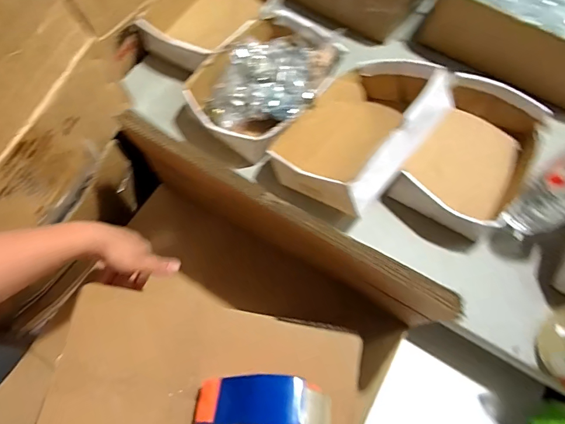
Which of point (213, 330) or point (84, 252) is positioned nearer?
point (84, 252)

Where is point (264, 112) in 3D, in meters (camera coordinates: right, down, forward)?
(-0.031, -0.161, 0.646)

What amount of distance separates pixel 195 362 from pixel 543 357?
1.488 feet

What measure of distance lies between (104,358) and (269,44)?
55.9 cm

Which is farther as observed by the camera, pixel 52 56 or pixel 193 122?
pixel 193 122

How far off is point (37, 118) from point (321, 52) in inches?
17.49

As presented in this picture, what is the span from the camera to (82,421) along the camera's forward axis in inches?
18.22

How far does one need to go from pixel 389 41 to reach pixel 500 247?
0.425 metres

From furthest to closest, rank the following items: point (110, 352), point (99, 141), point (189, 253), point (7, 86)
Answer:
point (189, 253) > point (99, 141) > point (110, 352) > point (7, 86)

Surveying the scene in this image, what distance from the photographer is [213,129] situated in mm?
611

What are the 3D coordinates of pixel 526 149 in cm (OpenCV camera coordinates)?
(37.9, -9.7, 65.6)

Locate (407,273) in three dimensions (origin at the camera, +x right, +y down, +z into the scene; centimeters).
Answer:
(13.5, 6.7, 44.8)

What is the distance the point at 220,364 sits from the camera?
1.631 ft

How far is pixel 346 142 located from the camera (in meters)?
0.669

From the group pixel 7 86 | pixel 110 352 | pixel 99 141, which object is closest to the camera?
pixel 7 86

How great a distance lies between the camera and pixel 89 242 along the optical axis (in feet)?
1.501

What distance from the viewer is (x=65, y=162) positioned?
563mm

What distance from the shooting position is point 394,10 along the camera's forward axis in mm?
719

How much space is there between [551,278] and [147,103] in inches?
27.46

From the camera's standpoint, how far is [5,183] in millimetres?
485

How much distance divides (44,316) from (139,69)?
0.492 metres

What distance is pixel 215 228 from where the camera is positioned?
708mm

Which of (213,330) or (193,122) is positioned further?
(193,122)
